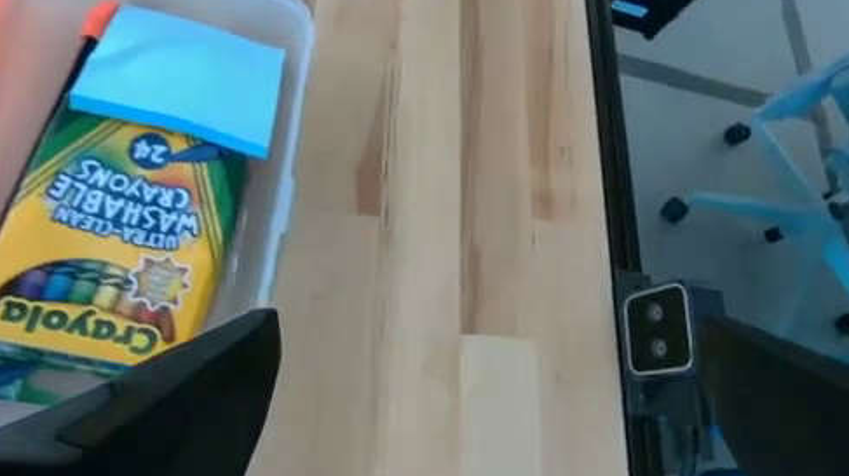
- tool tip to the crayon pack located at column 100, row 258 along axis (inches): 3.8
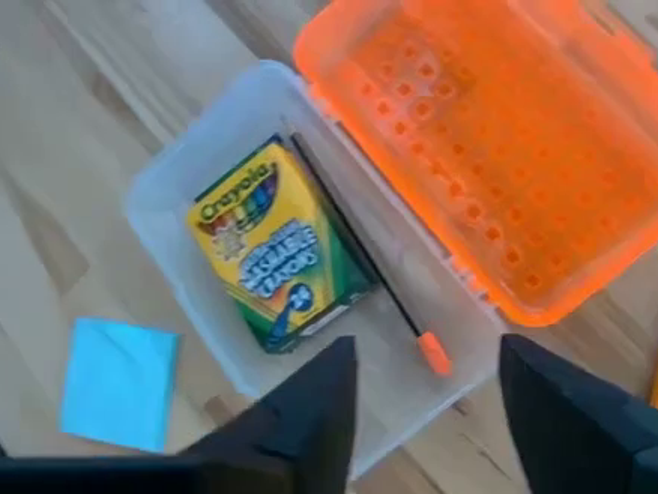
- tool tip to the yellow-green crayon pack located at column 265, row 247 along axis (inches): 6.4
